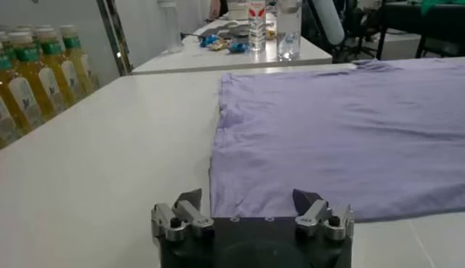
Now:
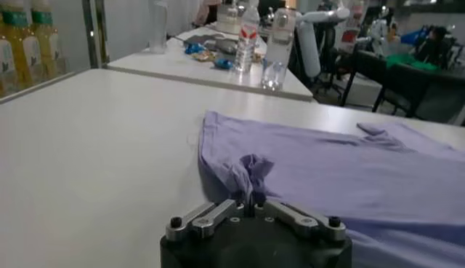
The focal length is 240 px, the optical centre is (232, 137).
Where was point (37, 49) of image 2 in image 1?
[73, 72]
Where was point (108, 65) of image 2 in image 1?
[133, 71]
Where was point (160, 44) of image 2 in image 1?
[176, 43]
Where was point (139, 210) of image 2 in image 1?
[174, 179]
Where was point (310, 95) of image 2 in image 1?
[329, 57]
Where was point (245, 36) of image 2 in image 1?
[254, 15]
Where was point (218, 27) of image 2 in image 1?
[230, 16]
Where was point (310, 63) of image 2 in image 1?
[332, 30]
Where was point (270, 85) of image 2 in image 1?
[286, 57]
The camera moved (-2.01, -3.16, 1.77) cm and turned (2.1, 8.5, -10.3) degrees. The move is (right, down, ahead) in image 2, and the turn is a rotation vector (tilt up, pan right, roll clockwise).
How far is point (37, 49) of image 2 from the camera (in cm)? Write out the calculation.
Same point in image 1: (73, 72)
Lens distortion: small
Corrected for the turn = (73, 72) rotated by (-2.1, -8.5, 10.3) degrees = (34, 41)
Disparity in y = 41 - 49 = -8 px, too small to triangulate
Depth ≈ 57.4 cm
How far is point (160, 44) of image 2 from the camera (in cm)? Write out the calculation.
Same point in image 1: (176, 43)
Lens distortion: small
Corrected for the turn = (176, 43) rotated by (-2.1, -8.5, 10.3) degrees = (156, 37)
Disparity in y = 37 - 44 = -7 px, too small to triangulate
Depth ≈ 88.1 cm
